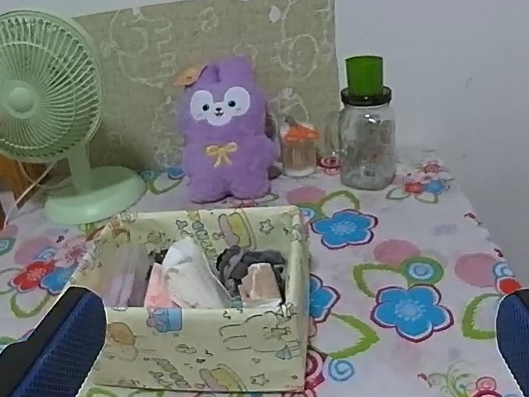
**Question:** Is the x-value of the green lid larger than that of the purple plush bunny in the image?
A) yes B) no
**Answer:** A

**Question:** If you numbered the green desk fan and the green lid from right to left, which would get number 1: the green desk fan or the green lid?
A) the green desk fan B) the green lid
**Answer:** B

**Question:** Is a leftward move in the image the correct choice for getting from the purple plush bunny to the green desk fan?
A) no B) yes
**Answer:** B

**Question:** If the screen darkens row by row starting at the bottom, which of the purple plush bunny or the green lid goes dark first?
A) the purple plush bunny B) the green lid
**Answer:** A

